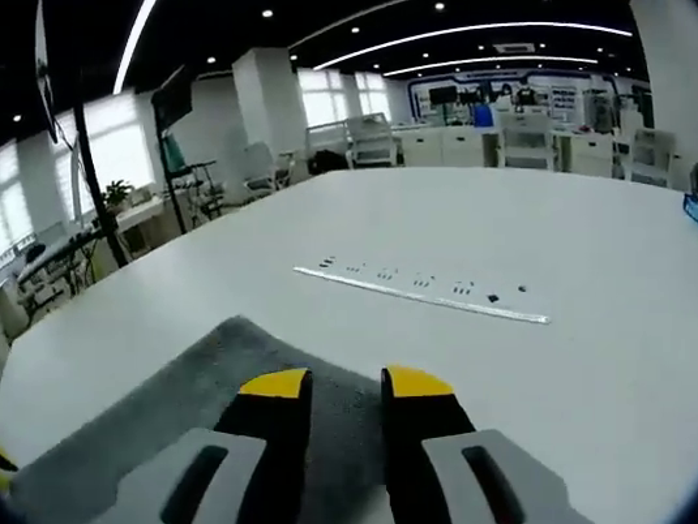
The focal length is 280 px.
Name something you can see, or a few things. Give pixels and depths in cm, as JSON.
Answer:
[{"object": "long white power strip", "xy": [422, 295], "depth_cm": 25.7}, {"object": "towel", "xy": [187, 393], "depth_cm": 18.0}]

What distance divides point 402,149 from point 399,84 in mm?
4675

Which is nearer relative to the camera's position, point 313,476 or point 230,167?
point 313,476

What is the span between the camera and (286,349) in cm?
22.1

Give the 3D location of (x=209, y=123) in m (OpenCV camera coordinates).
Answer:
(-2.444, -2.427, 3.981)

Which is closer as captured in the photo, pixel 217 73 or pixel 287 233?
pixel 287 233

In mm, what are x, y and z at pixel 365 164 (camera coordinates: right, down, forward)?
(178, -986, 2698)

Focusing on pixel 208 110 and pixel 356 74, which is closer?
pixel 208 110

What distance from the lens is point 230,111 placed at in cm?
419.4

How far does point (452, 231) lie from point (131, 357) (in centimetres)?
43.8

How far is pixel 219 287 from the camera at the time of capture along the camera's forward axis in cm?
34.1

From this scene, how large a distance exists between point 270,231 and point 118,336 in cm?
33.3

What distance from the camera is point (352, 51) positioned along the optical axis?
438.2cm

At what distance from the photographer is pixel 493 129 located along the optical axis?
2.183 m

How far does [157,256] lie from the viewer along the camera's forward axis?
522mm

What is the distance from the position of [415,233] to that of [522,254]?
154mm

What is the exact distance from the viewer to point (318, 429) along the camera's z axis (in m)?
0.148

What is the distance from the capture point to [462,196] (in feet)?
1.645
